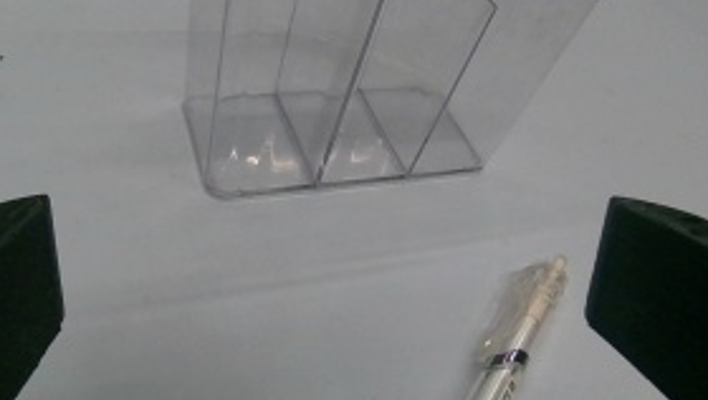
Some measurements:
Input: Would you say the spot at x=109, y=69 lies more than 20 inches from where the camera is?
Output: no
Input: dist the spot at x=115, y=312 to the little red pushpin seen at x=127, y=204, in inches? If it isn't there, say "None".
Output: None
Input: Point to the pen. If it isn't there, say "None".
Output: x=496, y=373
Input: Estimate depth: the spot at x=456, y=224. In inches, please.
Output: 9.0
